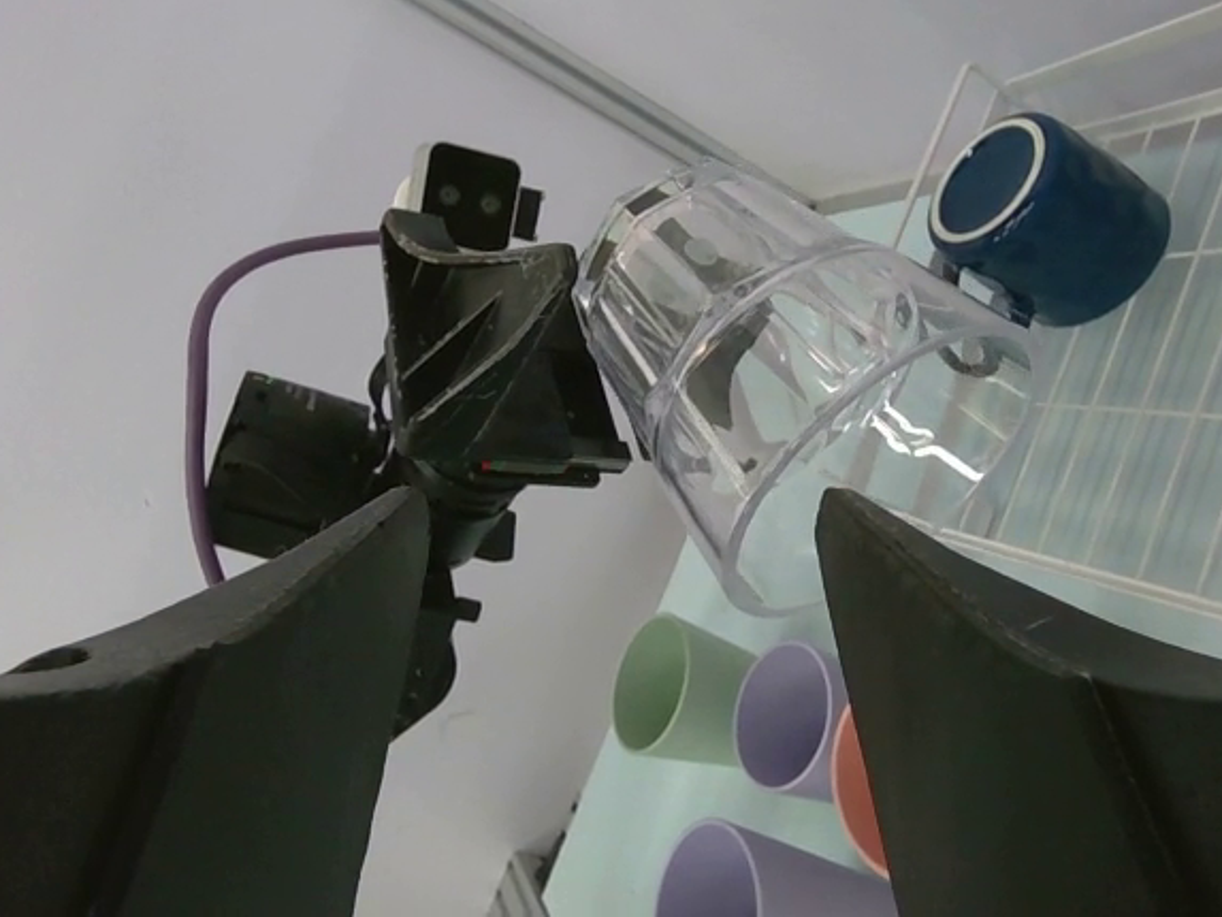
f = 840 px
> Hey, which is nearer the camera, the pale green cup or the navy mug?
the navy mug
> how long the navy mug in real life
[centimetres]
11.2 cm
